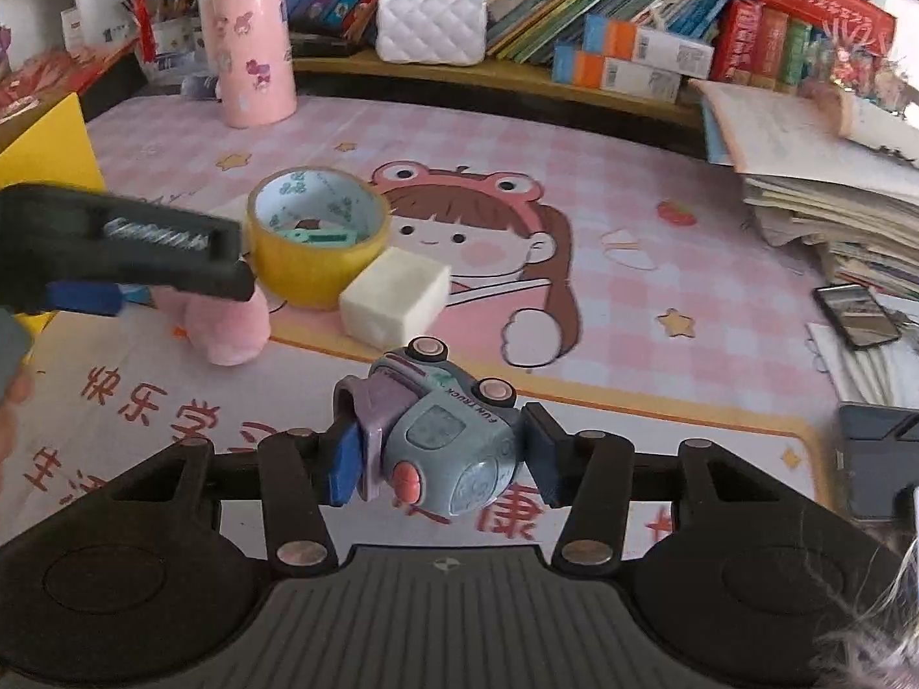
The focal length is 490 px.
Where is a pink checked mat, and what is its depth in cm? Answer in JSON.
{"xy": [624, 204], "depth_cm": 38.2}
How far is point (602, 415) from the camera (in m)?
0.232
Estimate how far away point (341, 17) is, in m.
0.564
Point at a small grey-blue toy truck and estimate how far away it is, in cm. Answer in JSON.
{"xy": [441, 438], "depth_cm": 11.8}
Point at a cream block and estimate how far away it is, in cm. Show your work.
Location: (395, 294)
Opposite edges: (363, 342), (424, 255)
Size in the image = √((424 − 363)² + (342 − 255)²) = 106 px
Physical size ≈ 5.9 cm
Distance = focal length × physical size / size in the image = 490 × 5.9 / 106 = 27.3 cm
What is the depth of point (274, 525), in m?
0.062
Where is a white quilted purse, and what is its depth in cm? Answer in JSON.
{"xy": [432, 28], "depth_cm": 49.2}
